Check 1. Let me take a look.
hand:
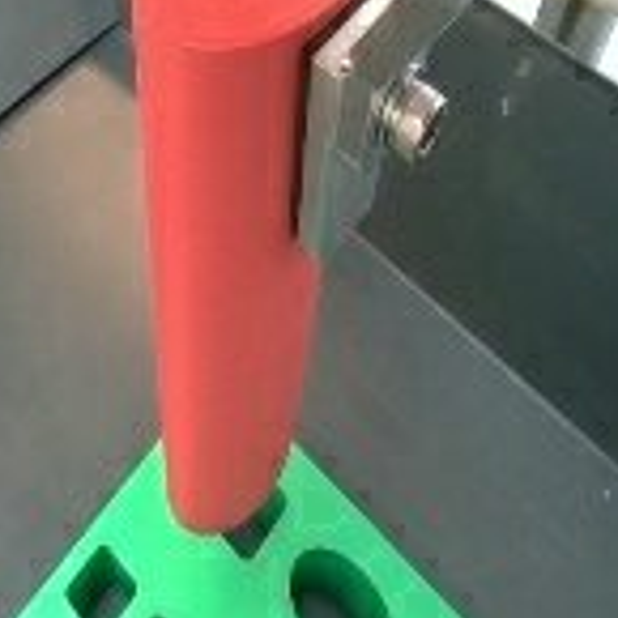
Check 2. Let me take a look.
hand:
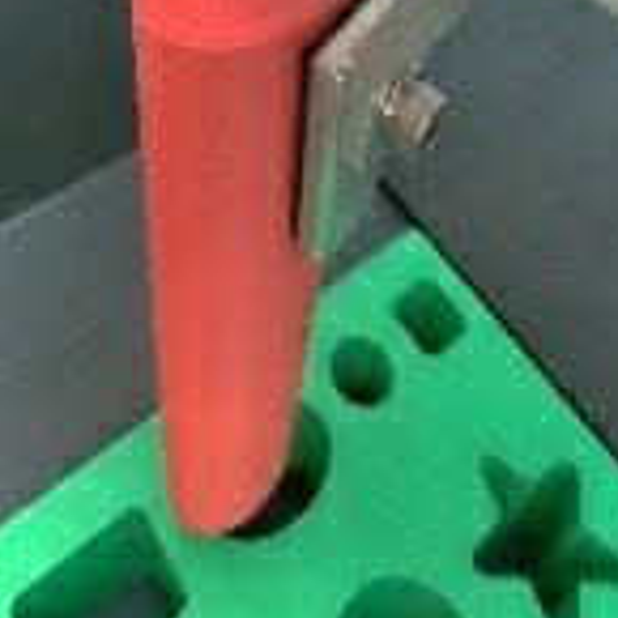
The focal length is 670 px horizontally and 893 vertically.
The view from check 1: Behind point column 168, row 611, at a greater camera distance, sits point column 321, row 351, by thirteen centimetres.
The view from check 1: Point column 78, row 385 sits forty-one centimetres from the camera.
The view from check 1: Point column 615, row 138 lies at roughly thirty-seven centimetres from the camera.
